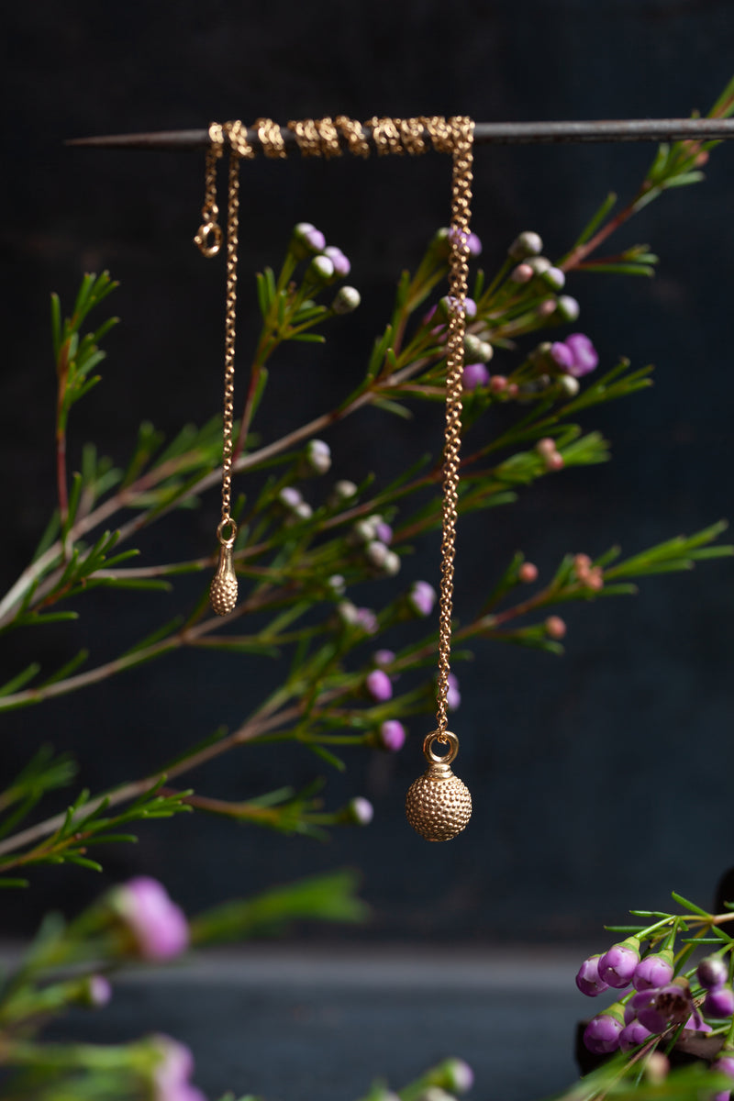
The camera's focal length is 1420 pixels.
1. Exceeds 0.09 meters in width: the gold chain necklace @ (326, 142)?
No.
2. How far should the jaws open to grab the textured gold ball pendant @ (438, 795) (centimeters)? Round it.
1
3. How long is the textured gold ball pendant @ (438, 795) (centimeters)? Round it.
2
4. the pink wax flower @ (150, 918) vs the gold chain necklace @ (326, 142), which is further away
gold chain necklace
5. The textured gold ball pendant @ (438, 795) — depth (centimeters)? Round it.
24
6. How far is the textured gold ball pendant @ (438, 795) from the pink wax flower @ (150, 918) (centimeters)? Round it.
11
